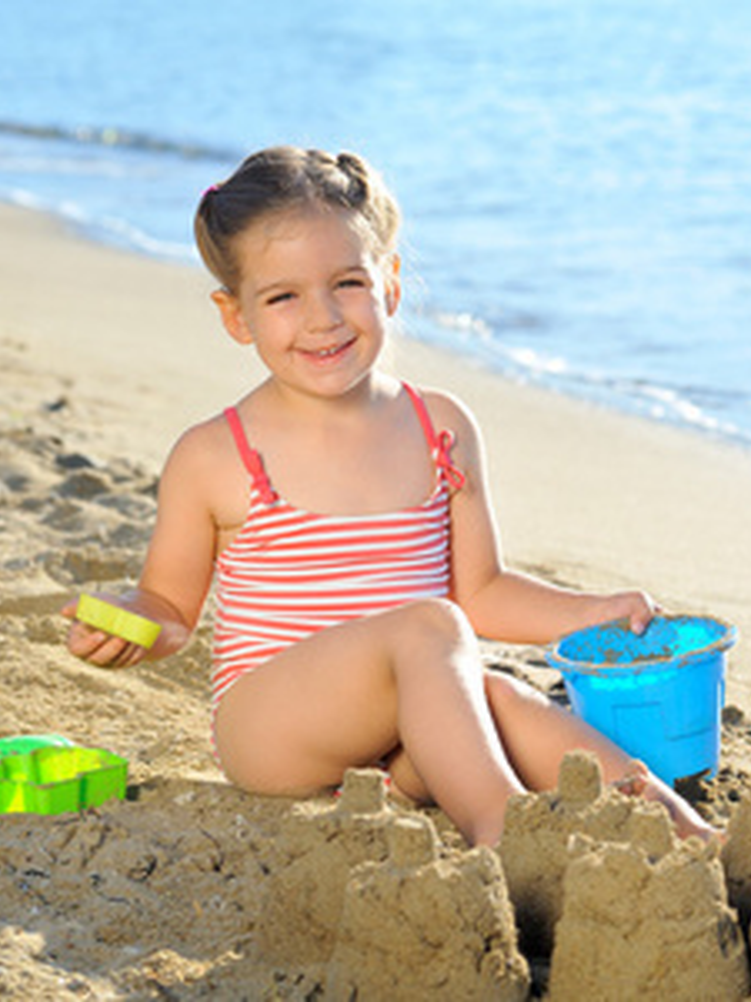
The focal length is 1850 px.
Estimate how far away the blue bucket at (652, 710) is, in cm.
313.5
